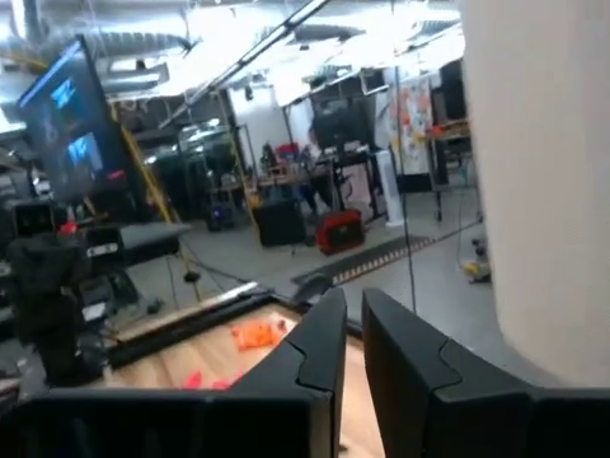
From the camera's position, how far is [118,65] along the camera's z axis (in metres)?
4.692

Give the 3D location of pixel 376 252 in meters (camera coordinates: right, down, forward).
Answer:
(0.683, 0.224, 3.891)

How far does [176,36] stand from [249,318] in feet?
15.248

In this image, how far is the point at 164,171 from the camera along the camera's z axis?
5.001 meters

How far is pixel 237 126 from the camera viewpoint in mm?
4863

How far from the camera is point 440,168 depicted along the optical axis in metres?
4.381

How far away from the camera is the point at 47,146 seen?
1314 mm

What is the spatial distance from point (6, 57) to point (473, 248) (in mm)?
4639

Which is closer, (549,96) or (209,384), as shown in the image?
(549,96)

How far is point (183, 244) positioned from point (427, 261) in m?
2.628

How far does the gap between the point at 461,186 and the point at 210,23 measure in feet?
10.674

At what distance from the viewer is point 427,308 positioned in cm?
255.5

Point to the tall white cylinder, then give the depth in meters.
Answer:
(600, 191), 0.126 meters

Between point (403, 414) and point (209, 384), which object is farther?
point (209, 384)

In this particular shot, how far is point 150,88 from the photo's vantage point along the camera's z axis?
15.654 ft

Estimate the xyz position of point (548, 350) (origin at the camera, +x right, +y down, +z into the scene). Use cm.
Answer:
(9.4, 4.7, 15.4)

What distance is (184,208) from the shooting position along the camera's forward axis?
16.995ft

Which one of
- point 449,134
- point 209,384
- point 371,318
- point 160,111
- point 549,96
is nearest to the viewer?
point 371,318
